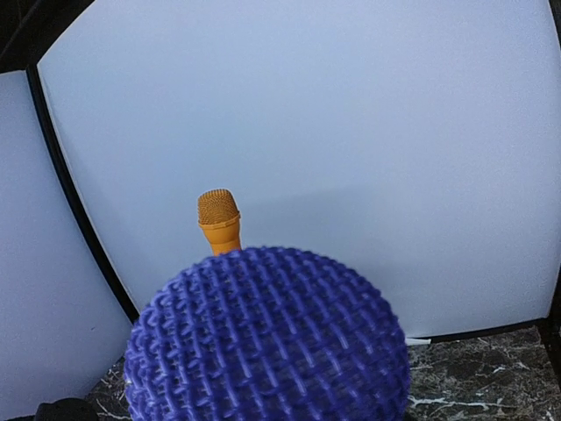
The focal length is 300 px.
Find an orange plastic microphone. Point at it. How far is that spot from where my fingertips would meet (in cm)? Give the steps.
Where the fingertips would meet: pixel (273, 363), depth: about 9.4 cm
Orange plastic microphone: pixel (219, 214), depth: about 32.0 cm
Forward = object depth - fingertip depth = 32.0 - 9.4 = 22.6 cm
Right of the fingertips: about -5.7 cm
Down from the fingertips: about -4.8 cm
Straight-line distance = sqrt(forward^2 + right^2 + down^2) = sqrt(22.6^2 + (-5.7)^2 + (-4.8)^2) = 23.8 cm
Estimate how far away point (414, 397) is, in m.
0.43
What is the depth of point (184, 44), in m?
0.49
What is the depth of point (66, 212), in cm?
76.0
